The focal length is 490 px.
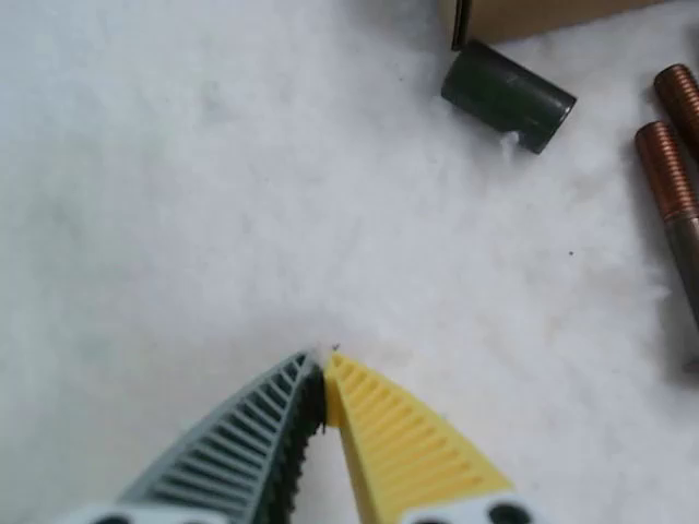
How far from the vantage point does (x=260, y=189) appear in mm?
164

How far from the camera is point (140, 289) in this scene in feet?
0.53

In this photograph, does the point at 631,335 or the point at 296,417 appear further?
the point at 631,335

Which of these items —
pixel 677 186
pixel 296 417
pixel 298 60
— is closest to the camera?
pixel 296 417

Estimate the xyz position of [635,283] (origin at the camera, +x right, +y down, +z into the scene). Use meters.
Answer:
(0.082, 0.006, 0.142)

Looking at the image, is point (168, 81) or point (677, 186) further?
point (168, 81)

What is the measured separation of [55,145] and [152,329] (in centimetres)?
7.8

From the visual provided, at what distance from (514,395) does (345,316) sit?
0.177 feet

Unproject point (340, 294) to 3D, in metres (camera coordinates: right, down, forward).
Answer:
(-0.003, 0.010, 0.153)

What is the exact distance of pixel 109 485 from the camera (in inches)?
5.94

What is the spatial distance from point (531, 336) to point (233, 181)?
106 mm

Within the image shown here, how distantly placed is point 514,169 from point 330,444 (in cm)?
10.1

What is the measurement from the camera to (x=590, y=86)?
15.6 centimetres

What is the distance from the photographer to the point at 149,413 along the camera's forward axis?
0.15 meters

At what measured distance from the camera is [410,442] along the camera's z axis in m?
0.10

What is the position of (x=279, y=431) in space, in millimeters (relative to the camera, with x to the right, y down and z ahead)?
(-14, 33, 96)

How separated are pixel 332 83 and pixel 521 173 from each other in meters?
0.07

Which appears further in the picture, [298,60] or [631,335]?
[298,60]

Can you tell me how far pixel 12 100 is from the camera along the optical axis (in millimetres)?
184

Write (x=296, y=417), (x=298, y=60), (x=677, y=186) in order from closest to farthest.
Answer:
(x=296, y=417)
(x=677, y=186)
(x=298, y=60)

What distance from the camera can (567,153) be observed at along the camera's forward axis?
0.15m

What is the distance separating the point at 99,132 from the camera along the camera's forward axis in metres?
0.18
